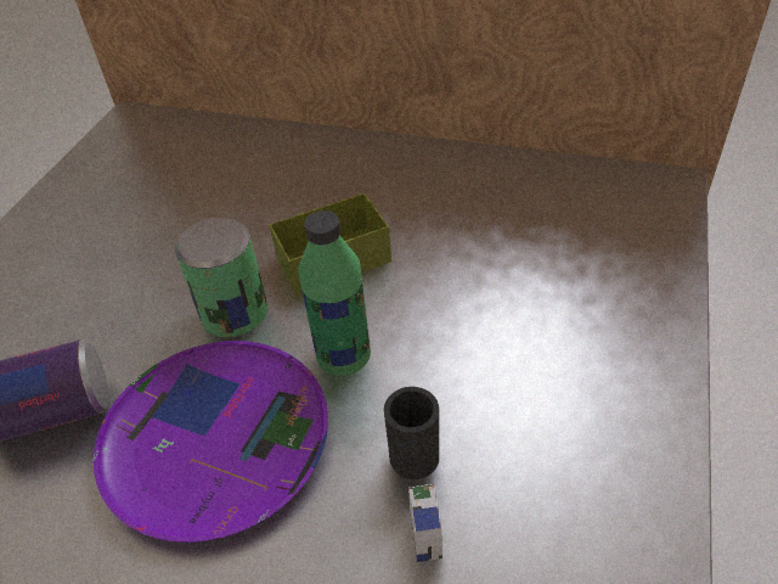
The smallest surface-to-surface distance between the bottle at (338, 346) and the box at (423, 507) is 0.166 meters.
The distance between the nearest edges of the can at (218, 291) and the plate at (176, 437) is 0.015 meters.
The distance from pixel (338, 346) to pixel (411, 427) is 0.136 meters.
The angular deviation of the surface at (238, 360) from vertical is 72 deg.
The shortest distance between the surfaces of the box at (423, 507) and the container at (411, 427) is 0.035 meters.
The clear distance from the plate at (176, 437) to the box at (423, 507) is 0.093 meters.
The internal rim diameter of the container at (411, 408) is 0.036 meters.
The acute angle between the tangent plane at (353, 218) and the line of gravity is 0 deg.
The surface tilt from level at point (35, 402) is 58 deg.
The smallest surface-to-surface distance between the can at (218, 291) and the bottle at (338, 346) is 0.072 meters.
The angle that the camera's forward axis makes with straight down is 44 deg.
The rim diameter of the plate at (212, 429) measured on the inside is 0.208 meters.
